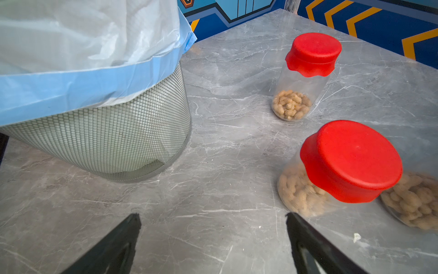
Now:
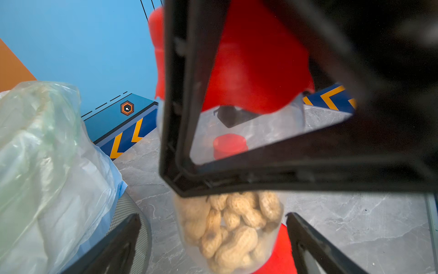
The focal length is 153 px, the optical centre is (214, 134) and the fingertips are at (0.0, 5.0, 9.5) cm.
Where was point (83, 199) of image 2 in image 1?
[161, 11]
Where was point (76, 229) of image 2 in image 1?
[151, 37]
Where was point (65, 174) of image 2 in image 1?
out of view
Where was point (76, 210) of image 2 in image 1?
[154, 15]
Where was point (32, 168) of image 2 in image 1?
out of view
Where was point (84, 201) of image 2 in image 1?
[161, 15]
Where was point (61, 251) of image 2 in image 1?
[137, 48]
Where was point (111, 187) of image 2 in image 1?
[180, 33]
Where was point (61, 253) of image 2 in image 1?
[137, 51]
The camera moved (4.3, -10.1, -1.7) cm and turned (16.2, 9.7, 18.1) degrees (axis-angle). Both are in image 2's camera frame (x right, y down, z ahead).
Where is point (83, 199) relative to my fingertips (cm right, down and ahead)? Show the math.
Same point in image 1: (161, 11)
Lens distortion: small, but non-square pixels can throw off triangulation
Depth by eye ~ 15.7 cm
Right of the camera ~ -13.4 cm
Down from the camera ~ 6.2 cm
From the fingertips = (right, down, depth) - fingertips = (-13.4, 6.2, 15.7) - (0.0, 5.0, 9.5) = (-13.4, 1.2, 6.2) cm
Between the fingers? no
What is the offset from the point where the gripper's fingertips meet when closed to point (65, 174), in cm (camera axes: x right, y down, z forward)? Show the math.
Same point in image 1: out of view, so can't triangulate
Depth by eye ~ 12.8 cm
Right of the camera ~ -12.4 cm
Down from the camera ~ 3.1 cm
From the fingertips = (right, down, depth) - fingertips = (-12.4, 3.1, 12.8) - (0.0, 5.0, 9.5) = (-12.4, -1.9, 3.3) cm
Between the fingers? no
